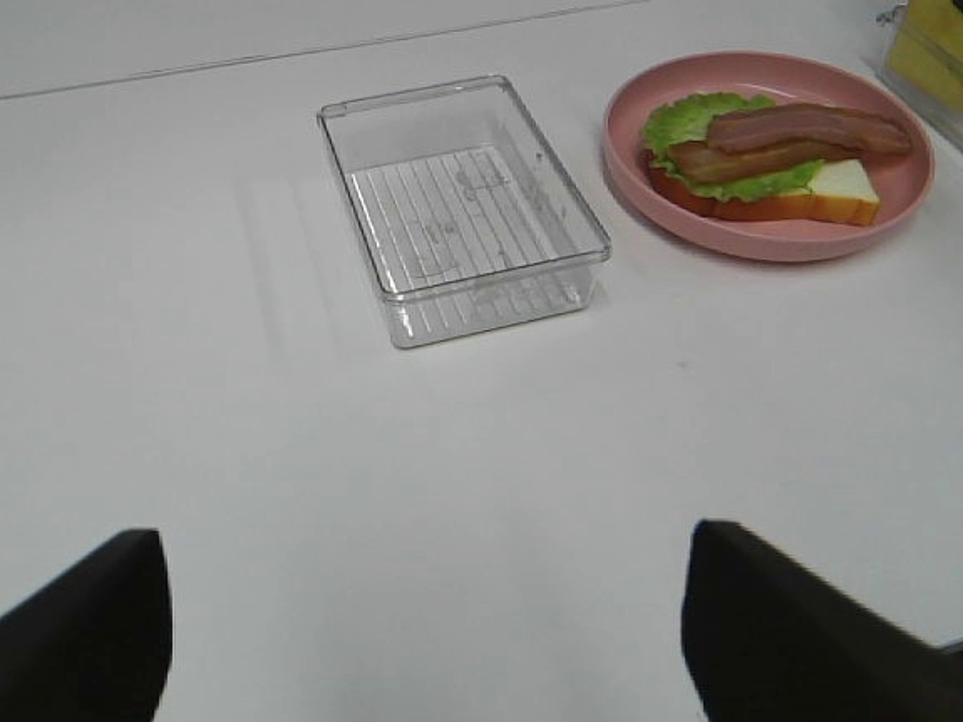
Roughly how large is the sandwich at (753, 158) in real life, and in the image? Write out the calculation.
Actual size ≈ 13.9 cm
Endpoints: (644, 148), (865, 169)
Size in pixels = sqrt((865 - 644)^2 + (169 - 148)^2) = 222 px
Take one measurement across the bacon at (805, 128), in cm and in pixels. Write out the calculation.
Actual size ≈ 13.2 cm
Endpoints: (709, 127), (901, 129)
Size in pixels = sqrt((901 - 709)^2 + (129 - 127)^2) = 192 px
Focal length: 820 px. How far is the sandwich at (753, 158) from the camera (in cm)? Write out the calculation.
Distance = focal length * actual size / size in pixels = 820 * 13.9 / 222 = 51.3 cm
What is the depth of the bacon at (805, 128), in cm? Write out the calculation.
Distance = focal length * actual size / size in pixels = 820 * 13.2 / 192 = 56.4 cm
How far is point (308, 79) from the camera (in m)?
0.660
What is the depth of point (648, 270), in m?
0.513
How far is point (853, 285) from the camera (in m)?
0.501
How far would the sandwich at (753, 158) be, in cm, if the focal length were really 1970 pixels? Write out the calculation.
Distance = focal length * actual size / size in pixels = 1970 * 13.9 / 222 = 123.3 cm
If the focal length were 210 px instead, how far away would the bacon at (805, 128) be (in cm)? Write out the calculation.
Distance = focal length * actual size / size in pixels = 210 * 13.2 / 192 = 14.4 cm
